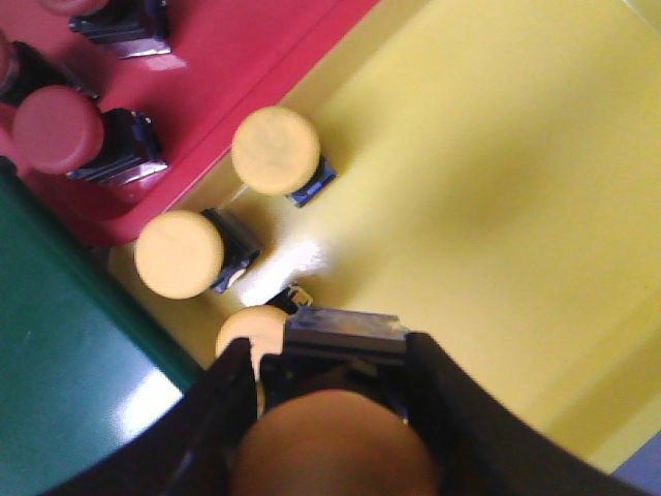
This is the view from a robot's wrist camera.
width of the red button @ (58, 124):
3.8 cm
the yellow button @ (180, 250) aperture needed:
3.8 cm
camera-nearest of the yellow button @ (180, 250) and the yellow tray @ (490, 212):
The yellow button
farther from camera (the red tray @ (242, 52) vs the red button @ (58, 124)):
The red tray
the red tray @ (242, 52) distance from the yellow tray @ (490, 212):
16.7 cm
